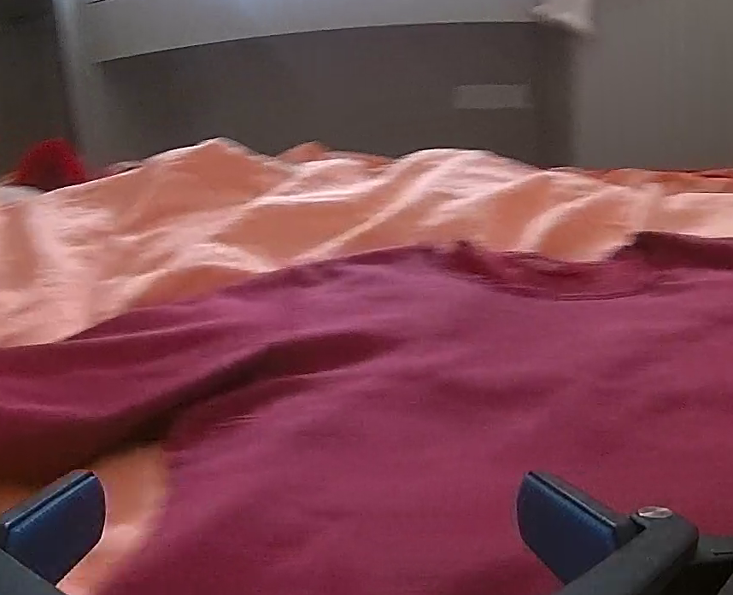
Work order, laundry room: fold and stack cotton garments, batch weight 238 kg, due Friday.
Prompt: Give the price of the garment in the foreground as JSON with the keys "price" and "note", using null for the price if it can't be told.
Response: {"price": null, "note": "The price can't be told from the photo."}

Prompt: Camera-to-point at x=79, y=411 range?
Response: 11.4 inches

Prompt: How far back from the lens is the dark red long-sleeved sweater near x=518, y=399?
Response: 10.7 inches

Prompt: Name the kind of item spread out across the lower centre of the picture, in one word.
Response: Sweater

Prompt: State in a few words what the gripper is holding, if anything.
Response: Nothing; its jaws are open

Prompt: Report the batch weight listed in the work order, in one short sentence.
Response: The batch weight is 238 kg.

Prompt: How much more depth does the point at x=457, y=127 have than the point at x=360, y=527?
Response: 79.8 inches

